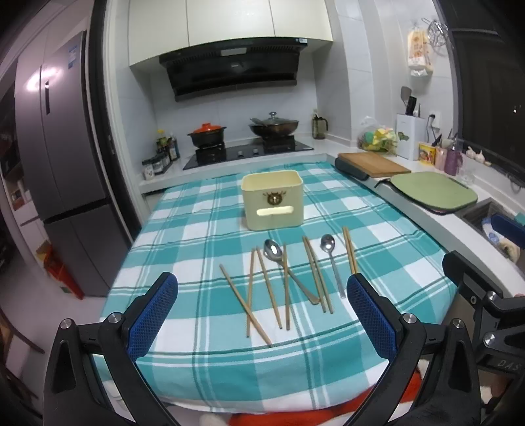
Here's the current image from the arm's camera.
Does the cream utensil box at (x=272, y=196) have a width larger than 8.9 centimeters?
Yes
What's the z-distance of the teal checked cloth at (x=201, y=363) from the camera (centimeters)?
24.2 centimeters
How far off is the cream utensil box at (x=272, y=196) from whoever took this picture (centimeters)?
49.9 centimeters
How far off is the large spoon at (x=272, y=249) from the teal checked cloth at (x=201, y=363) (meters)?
0.284 meters
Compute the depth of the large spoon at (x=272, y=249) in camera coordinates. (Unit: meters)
0.450 meters
